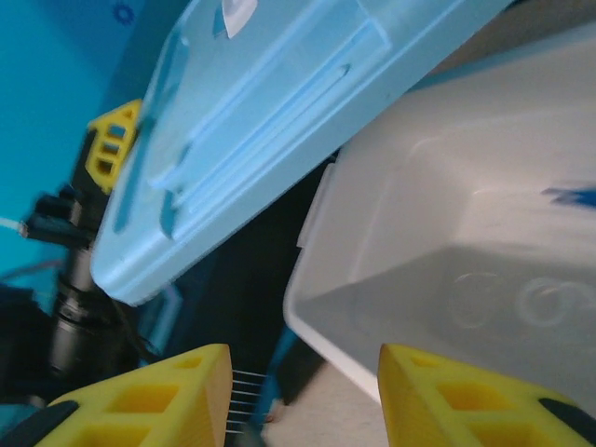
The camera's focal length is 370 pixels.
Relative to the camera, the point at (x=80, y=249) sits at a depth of 0.238 meters.
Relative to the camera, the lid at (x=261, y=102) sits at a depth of 0.139 meters.
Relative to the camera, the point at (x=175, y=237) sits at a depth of 0.140 meters.
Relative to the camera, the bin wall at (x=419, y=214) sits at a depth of 0.402 meters.
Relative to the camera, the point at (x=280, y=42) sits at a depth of 0.146 meters.
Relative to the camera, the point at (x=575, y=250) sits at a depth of 0.313 meters.
